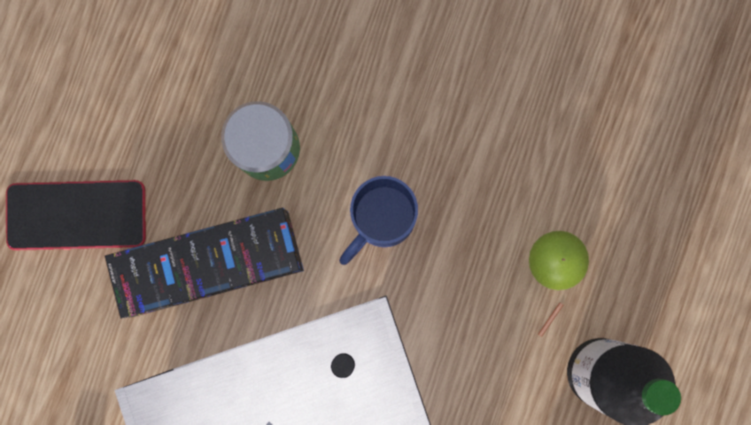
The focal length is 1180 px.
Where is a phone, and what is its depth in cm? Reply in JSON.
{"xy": [75, 215], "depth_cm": 131.4}
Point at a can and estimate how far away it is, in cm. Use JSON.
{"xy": [260, 141], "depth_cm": 121.4}
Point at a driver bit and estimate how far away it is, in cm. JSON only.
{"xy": [550, 319], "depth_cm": 130.3}
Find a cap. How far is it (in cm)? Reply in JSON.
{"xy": [343, 366], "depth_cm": 103.7}
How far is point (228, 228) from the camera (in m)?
1.249
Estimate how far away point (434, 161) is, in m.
1.320
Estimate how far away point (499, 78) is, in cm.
132.5
